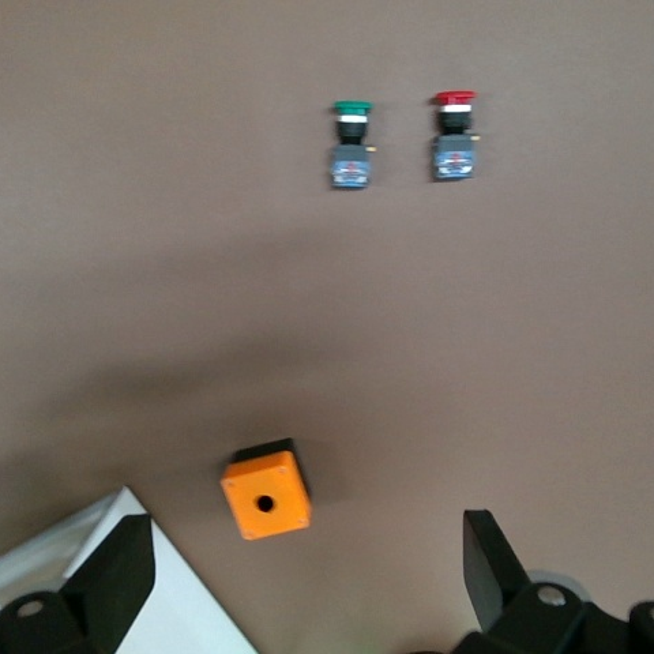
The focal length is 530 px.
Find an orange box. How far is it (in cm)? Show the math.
Pixel: (263, 480)
Endpoints: (254, 447), (275, 533)
Apparent size = √((275 - 254)² + (533 - 447)²) = 89 px
True size ≈ 9.8 cm
Distance from the camera = focal length × true size / apparent size = 530 × 9.8 / 89 = 58.4 cm
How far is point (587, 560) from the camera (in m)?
0.647
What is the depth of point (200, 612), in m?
0.636
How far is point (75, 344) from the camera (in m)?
0.587
